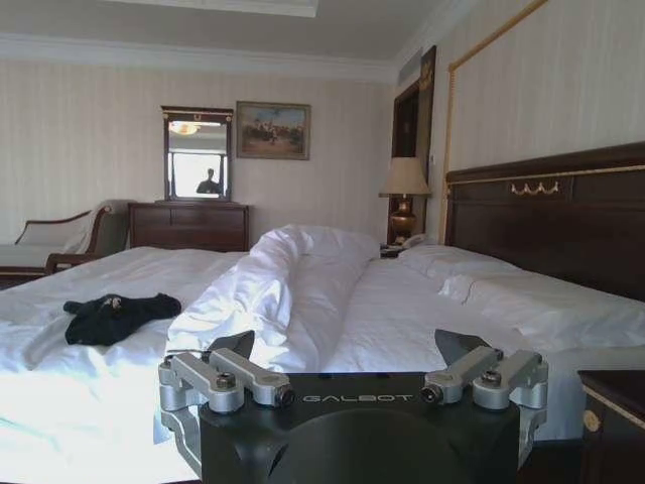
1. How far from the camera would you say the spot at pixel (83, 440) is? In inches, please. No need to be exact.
Approximately 32 inches.
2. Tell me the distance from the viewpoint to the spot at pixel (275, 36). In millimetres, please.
Approximately 3753 millimetres.
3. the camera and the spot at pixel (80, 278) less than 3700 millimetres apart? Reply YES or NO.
YES.
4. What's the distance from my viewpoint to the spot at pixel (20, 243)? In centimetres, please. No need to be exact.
Approximately 404 centimetres.
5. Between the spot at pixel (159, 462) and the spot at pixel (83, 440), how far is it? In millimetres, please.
Approximately 166 millimetres.
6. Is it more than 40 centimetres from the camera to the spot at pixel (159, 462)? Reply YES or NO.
YES.
